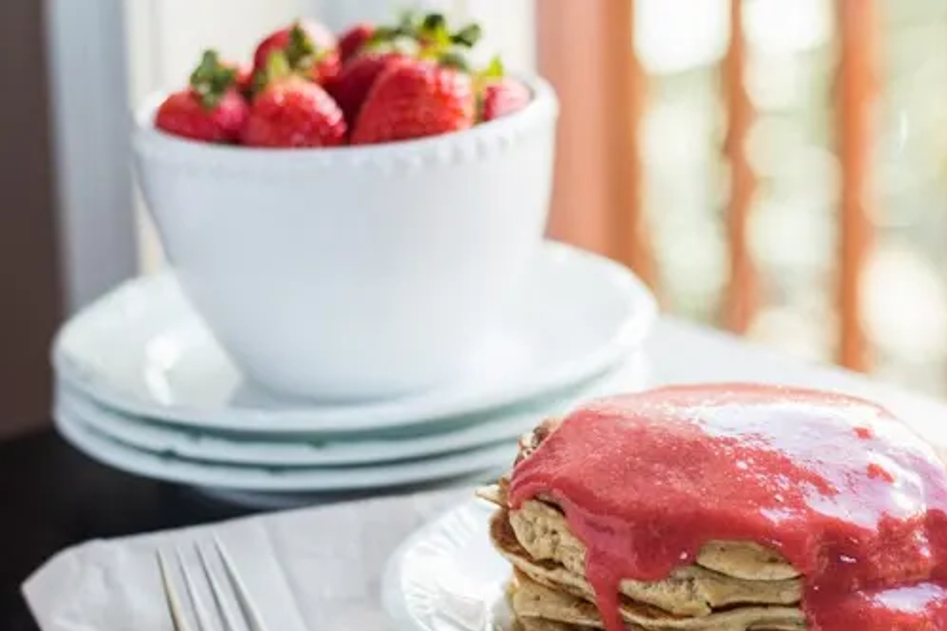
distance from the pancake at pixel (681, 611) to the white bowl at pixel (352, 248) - 0.268 m
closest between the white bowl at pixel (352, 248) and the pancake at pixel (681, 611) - the pancake
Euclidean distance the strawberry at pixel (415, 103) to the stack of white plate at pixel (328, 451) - 0.126 m
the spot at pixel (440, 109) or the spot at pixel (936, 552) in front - the spot at pixel (936, 552)
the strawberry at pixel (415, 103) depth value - 0.974 m
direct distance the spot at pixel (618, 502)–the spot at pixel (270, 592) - 0.164 m
